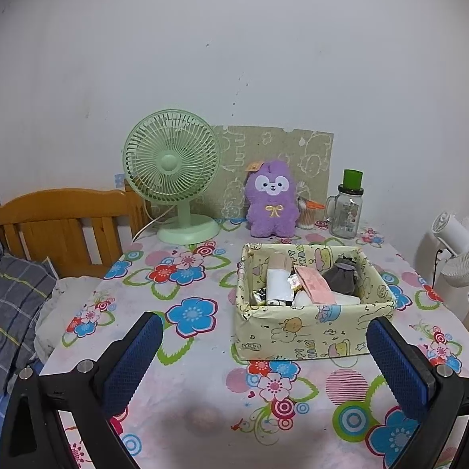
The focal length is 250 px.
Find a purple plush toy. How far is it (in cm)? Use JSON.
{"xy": [270, 189], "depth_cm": 63.3}
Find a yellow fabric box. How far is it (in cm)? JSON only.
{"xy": [268, 332], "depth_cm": 26.2}
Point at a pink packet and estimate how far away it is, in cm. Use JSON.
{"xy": [315, 285], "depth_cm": 33.7}
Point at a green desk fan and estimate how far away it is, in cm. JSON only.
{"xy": [172, 149], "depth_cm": 44.9}
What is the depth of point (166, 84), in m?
0.563
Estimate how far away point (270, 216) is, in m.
0.622
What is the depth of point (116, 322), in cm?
33.3
